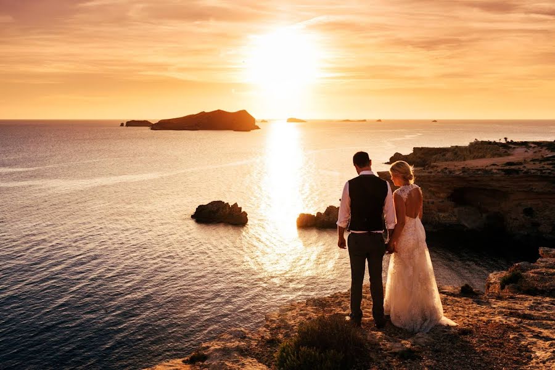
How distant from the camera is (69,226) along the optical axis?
160ft

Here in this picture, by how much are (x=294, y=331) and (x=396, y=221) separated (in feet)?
21.3

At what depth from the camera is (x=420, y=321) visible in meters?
10.9

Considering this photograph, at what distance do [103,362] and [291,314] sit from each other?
36.8 feet

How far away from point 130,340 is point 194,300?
6.39 meters

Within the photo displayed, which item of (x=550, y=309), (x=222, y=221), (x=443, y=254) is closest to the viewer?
(x=550, y=309)

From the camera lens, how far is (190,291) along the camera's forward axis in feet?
98.6

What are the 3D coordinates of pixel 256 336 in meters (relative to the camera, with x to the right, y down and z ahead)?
(-0.79, 5.76, 14.38)

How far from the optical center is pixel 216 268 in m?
35.9

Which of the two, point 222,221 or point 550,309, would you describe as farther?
point 222,221

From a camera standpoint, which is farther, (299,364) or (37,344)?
(37,344)

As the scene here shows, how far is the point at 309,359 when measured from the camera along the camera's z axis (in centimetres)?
970

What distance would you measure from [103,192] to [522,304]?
2911 inches

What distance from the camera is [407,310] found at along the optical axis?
10.9 meters

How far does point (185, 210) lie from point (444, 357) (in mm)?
54555

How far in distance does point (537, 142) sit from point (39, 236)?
87680mm

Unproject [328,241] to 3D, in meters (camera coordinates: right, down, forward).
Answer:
(6.24, 6.84, 45.78)

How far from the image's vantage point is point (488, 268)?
36188mm

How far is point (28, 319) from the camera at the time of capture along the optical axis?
2528cm

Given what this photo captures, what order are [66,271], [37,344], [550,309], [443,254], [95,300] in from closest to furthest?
[550,309] < [37,344] < [95,300] < [66,271] < [443,254]

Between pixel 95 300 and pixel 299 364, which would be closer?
pixel 299 364

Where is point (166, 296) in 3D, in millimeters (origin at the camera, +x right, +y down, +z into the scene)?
(-8460, 8555, 28875)

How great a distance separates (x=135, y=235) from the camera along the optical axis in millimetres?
46406
